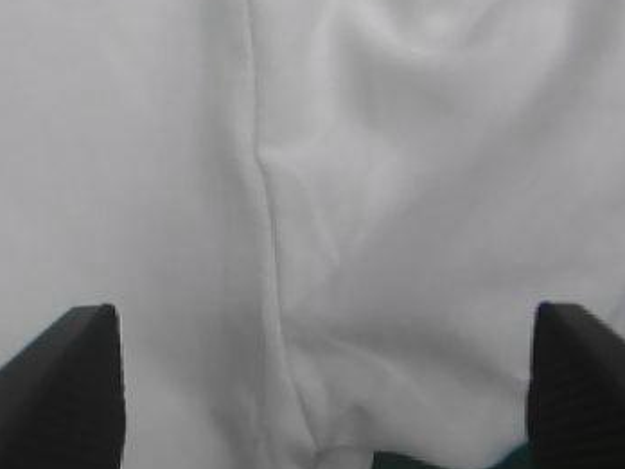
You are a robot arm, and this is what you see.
**What's the distance from my viewpoint to the spot at pixel column 146, row 265, in cm? Tell me briefly.**
It's 20.0 centimetres away.

**Could you estimate how far the spot at pixel column 6, row 150 is from the camera, in cm? Tell me briefly.**
Around 19.9 centimetres.

**Determine whether the spot at pixel column 394, row 275 is located at a distance greater than 10 centimetres from the camera. Yes or no?**
yes

